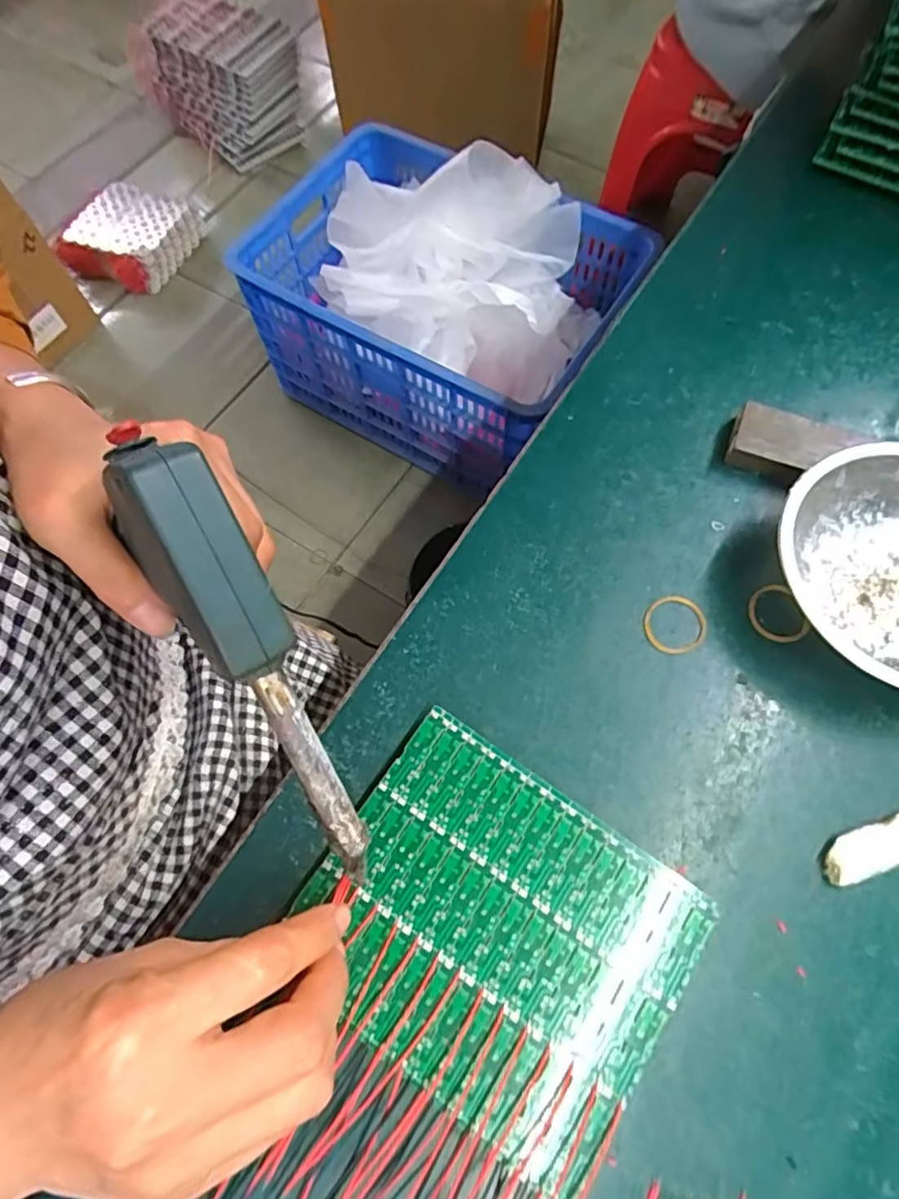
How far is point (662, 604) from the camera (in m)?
0.32
